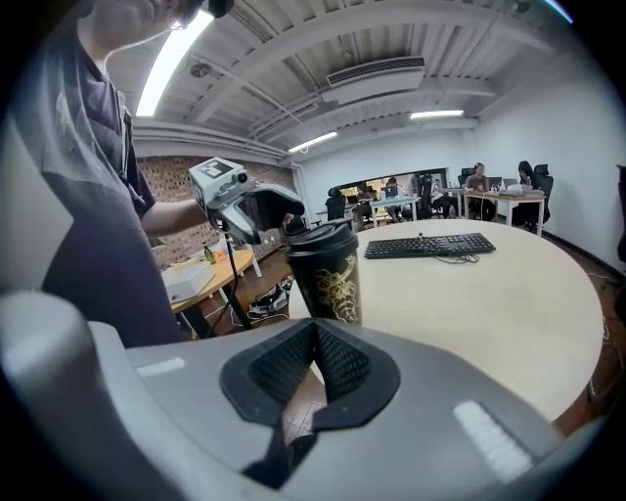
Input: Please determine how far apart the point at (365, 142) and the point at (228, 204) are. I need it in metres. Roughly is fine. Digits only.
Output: 4.8
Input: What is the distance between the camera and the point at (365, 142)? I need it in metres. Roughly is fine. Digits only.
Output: 3.6
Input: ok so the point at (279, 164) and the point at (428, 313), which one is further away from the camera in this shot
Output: point at (279, 164)
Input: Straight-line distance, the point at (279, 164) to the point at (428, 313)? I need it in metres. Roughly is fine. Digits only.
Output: 4.9
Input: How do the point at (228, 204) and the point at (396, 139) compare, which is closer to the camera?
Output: point at (228, 204)
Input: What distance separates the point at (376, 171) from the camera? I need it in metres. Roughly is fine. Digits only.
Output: 3.9
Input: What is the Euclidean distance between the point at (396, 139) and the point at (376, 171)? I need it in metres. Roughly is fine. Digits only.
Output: 1.1
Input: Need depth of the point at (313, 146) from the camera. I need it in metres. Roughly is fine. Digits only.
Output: 3.8
